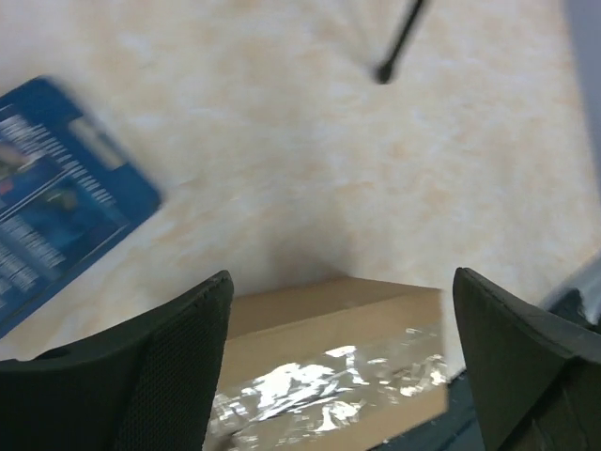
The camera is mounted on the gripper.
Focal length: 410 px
Any idea how far pixel [314, 244] is from pixel [235, 123]?
A) 8 centimetres B) 36 centimetres C) 13 centimetres D) 21 centimetres
C
How far does the camera sit from pixel [541, 418]?
A) 16 centimetres B) 70 centimetres C) 34 centimetres D) 8 centimetres
D
does pixel [453, 232] sit closer to the lens than pixel [244, 233] does
A) Yes B) No
B
Pixel [414, 231] or pixel [235, 123]: which one is nearer the camera?
A) pixel [235, 123] B) pixel [414, 231]
A
How far does the camera sit from pixel [483, 123]?
A) 10 centimetres B) 17 centimetres C) 50 centimetres D) 29 centimetres
C
Between pixel [541, 418] and pixel [414, 231], how far is it?
A) 37 centimetres B) 13 centimetres C) 22 centimetres D) 8 centimetres
A
